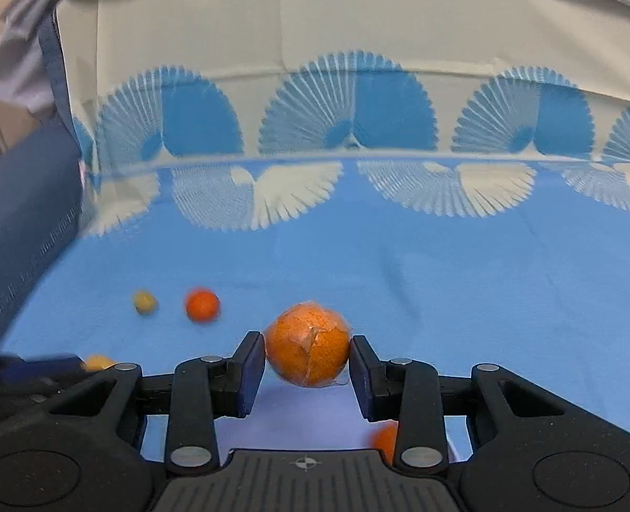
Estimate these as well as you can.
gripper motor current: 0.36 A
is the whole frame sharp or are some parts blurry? Partly blurry, mainly at the left edge
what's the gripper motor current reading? The gripper motor current reads 0.36 A.
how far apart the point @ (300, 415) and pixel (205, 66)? About 20.0 inches apart.
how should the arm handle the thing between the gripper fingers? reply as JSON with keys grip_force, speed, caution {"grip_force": "light to moderate", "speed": "slow", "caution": "it's round and could roll or slip, so don't squeeze hard and lower it before releasing"}
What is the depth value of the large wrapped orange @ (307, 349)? Roughly 5.5 inches from the viewpoint.
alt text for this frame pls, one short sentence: A black two-finger gripper holds an orange above a blue cloth with a fan-patterned border.
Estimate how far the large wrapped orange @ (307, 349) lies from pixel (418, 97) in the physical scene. They're about 20.3 inches apart.
